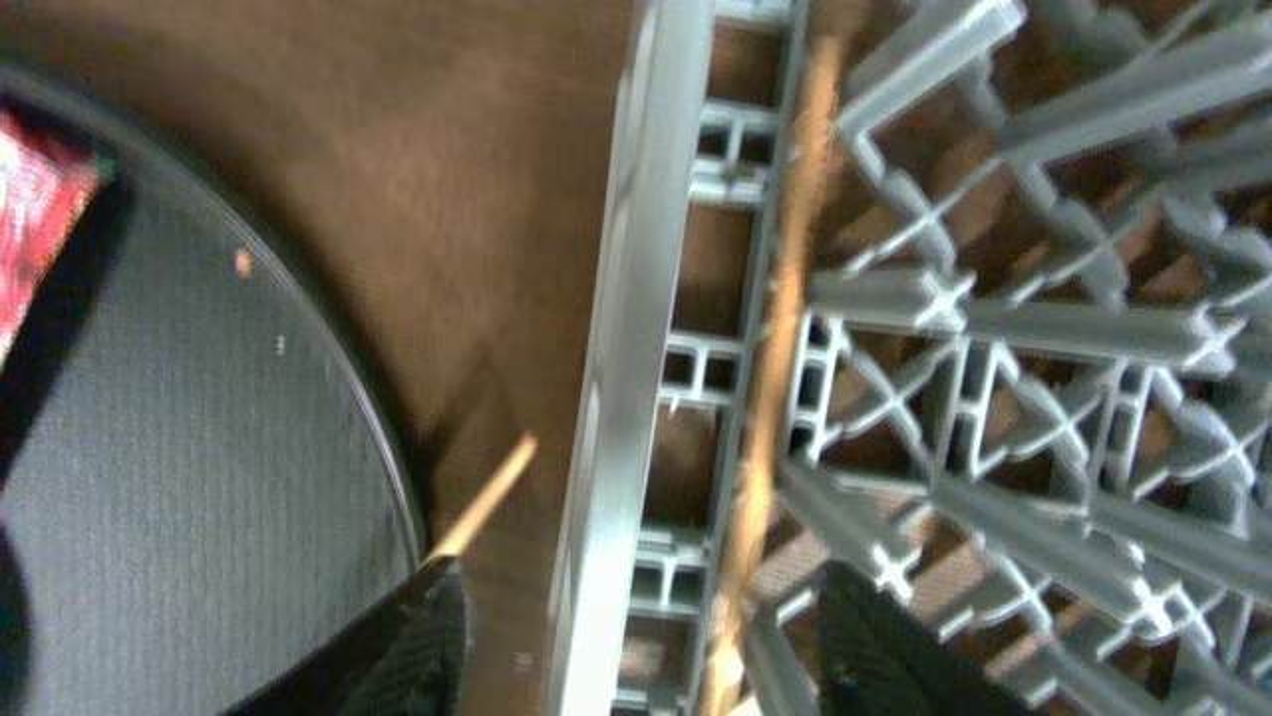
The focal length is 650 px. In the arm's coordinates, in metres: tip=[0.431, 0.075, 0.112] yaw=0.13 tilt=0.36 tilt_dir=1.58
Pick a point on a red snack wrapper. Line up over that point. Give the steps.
Red snack wrapper: at (50, 178)
Where the gripper would land: (625, 551)
Gap right in the picture ~ -0.164 m
Gap up in the picture ~ 0.079 m
Picture right, in the arm's axes = (cos(yaw), sin(yaw)) = (cos(0.13), sin(0.13)) = (0.992, 0.130)
Picture up, in the arm's axes = (-sin(yaw), cos(yaw)) = (-0.130, 0.992)
Move = gap right * picture right + gap up * picture up = -0.164 * (0.992, 0.130) + 0.079 * (-0.130, 0.992) = (-0.173, 0.057) m
Target = tip + move = (0.431, 0.075) + (-0.173, 0.057) = (0.258, 0.132) m
Distance to move = sqrt((-0.173)**2 + 0.057**2) = 0.182 m
Lined up to begin with (within 0.02 m)? 0.182 >= 0.02, so no
